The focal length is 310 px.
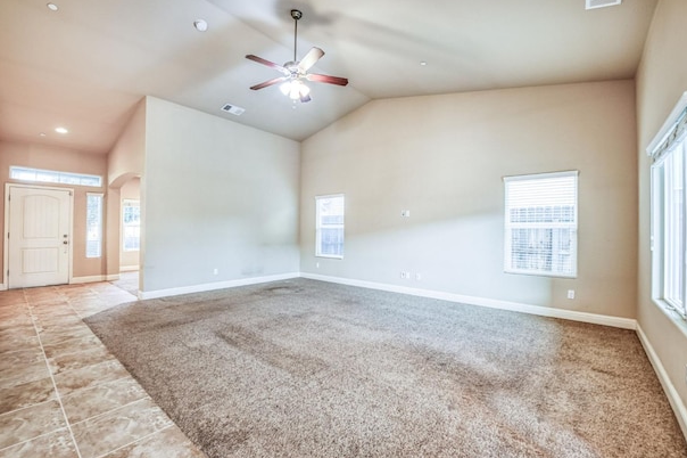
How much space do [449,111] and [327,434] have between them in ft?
17.8

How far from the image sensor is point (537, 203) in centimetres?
484

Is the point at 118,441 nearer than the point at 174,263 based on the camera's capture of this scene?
Yes

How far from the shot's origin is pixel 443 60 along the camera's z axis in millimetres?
4421

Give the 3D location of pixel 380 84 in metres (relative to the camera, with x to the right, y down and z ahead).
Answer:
(0.68, -2.69, 5.74)

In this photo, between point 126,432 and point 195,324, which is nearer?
point 126,432

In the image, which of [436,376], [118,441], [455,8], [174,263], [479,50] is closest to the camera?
[118,441]

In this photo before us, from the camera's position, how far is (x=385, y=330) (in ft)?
12.9

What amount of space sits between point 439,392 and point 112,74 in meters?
6.02

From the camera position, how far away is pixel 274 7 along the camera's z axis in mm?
3743

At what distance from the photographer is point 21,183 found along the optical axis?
6.30 meters

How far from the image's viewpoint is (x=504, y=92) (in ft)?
16.7

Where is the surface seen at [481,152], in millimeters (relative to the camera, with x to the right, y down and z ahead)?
(2340, -1308, 5280)

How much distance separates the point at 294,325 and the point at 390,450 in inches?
98.6

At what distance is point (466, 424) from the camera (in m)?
2.04

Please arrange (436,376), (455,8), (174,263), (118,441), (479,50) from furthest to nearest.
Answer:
(174,263) → (479,50) → (455,8) → (436,376) → (118,441)

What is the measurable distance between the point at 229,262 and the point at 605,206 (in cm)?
659

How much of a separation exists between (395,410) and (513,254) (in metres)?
3.83

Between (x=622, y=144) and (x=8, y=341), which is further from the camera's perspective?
(x=622, y=144)

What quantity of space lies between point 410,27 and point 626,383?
419cm

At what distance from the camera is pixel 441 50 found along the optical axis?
4145 millimetres

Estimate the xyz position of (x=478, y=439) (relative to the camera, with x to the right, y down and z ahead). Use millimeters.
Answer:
(819, 1280, 1894)

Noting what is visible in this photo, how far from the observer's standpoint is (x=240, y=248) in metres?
6.81
